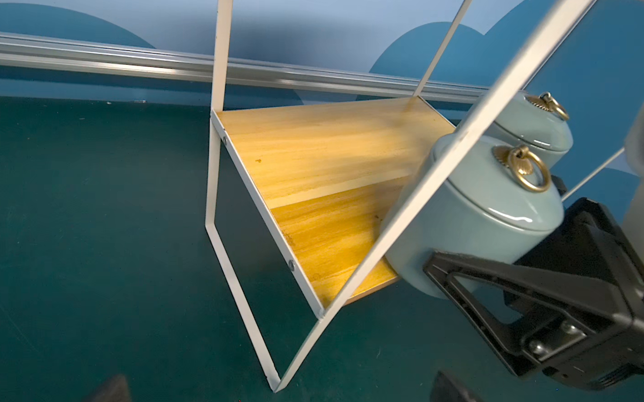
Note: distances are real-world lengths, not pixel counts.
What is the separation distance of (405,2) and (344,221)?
0.518 meters

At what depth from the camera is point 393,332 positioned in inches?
14.74

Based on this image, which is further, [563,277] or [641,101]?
[641,101]

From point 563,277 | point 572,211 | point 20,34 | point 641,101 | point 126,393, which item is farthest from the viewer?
point 641,101

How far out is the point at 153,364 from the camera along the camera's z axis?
0.858 ft

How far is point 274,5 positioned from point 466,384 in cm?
56.4

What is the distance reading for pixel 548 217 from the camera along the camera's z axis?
0.180m

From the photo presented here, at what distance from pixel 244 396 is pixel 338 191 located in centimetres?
19.7

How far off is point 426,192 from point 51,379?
1.052 feet

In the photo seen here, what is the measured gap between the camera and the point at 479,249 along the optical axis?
0.183m

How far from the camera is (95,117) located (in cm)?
41.8

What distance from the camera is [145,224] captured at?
1.123 ft

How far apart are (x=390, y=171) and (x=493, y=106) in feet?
0.651

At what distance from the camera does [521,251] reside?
18.5 centimetres

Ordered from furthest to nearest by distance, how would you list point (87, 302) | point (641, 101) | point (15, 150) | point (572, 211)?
point (641, 101), point (15, 150), point (87, 302), point (572, 211)

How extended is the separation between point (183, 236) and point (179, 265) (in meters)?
0.036

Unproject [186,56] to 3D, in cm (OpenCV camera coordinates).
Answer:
(-21.4, -21.1, 45.1)

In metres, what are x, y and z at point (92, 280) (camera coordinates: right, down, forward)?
(-0.236, 0.077, 0.283)

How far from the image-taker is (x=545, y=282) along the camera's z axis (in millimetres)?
168

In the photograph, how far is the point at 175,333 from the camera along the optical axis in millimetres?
284

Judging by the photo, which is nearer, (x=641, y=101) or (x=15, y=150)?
(x=15, y=150)

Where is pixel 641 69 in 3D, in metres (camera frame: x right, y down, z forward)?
(0.585, -0.232, 0.662)

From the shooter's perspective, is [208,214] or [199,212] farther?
[199,212]
